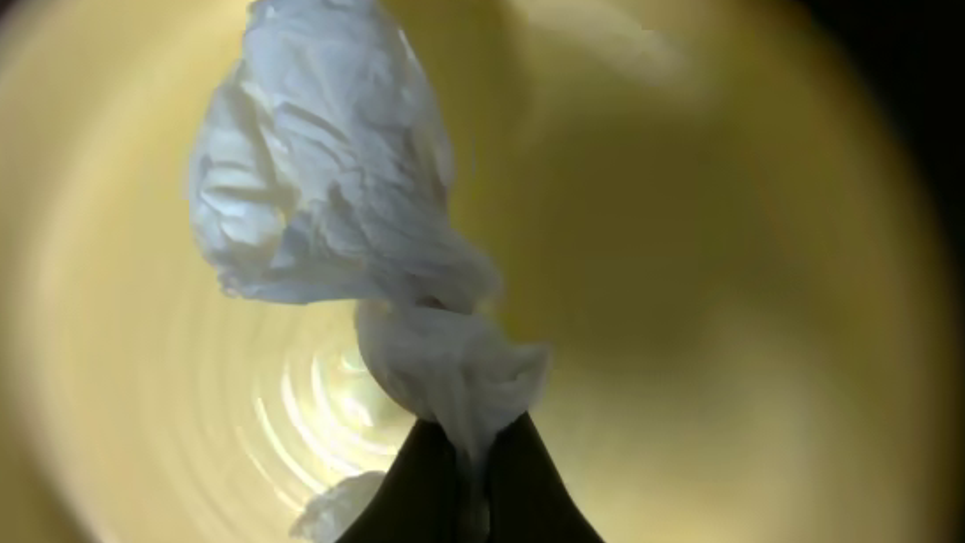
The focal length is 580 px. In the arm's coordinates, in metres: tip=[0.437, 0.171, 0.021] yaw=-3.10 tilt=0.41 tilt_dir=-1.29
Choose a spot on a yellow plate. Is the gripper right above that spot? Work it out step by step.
Yellow plate: pixel (737, 306)
Spot straight below the gripper: (479, 393)
Error right in the image ≈ 0.052 m
Error up in the image ≈ 0.020 m
Image right, in the arm's axes = (cos(yaw), sin(yaw)) = (cos(-3.10), sin(-3.10)) = (-0.999, -0.042)
Image up, in the arm's axes = (-sin(yaw), cos(yaw)) = (0.042, -0.999)
Move = error right × image right + error up × image up = 0.052 × (-0.999, -0.042) + 0.020 × (0.042, -0.999) = (-0.051, -0.022) m
Target = tip + move = (0.437, 0.171) + (-0.051, -0.022) = (0.386, 0.149) m
Length of the move = √((-0.051)² + (-0.022)²) = 0.056 m
Lined up (within 0.02 m)? 0.056 ≥ 0.02, so no
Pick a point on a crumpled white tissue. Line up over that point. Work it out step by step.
Crumpled white tissue: pixel (331, 183)
Spot straight below the gripper: (479, 393)
Error right in the image ≈ -0.025 m
Error up in the image ≈ 0.043 m
Image right, in the arm's axes = (cos(yaw), sin(yaw)) = (cos(-3.10), sin(-3.10)) = (-0.999, -0.042)
Image up, in the arm's axes = (-sin(yaw), cos(yaw)) = (0.042, -0.999)
Move = error right × image right + error up × image up = -0.025 × (-0.999, -0.042) + 0.043 × (0.042, -0.999) = (0.027, -0.042) m
Target = tip + move = (0.437, 0.171) + (0.027, -0.042) = (0.464, 0.129) m
Length of the move = √(0.027² + (-0.042)²) = 0.050 m
Lined up before the move (within 0.02 m)? 0.050 ≥ 0.02, so no
